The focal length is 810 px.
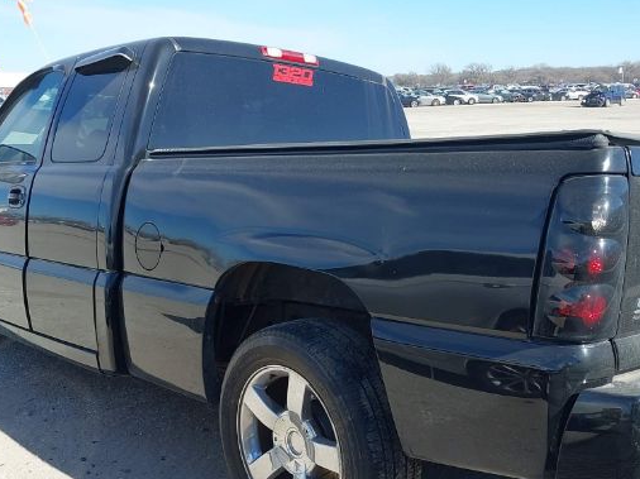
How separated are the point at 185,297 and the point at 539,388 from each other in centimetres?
158

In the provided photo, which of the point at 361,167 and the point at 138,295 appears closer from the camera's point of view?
the point at 361,167

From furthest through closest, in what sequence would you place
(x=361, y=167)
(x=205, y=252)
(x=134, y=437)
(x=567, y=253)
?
(x=134, y=437) → (x=205, y=252) → (x=361, y=167) → (x=567, y=253)

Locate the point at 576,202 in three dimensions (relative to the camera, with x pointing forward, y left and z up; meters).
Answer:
(2.21, -0.69, 0.10)

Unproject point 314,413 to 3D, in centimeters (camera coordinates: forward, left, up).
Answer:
(292, 2, -63)

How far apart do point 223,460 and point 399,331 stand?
5.73 ft

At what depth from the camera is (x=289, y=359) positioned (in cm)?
285

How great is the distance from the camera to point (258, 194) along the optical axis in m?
3.02

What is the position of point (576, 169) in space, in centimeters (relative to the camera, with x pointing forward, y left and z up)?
(222, -69, 19)

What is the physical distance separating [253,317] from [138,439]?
1192 mm

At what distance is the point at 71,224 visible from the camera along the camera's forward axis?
387cm

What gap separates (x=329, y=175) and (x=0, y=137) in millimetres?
2913

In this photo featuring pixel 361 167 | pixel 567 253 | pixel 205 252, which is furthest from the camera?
pixel 205 252

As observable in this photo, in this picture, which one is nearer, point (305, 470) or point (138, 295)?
point (305, 470)

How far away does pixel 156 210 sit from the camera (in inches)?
136

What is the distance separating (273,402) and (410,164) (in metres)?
1.10

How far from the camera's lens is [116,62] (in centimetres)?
403

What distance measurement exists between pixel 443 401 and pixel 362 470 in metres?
0.40

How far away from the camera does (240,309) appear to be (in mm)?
3410

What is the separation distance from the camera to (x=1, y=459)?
392 cm

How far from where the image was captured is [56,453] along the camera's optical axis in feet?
13.1

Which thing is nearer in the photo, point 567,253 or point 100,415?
point 567,253

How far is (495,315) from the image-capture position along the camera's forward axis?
2318 mm
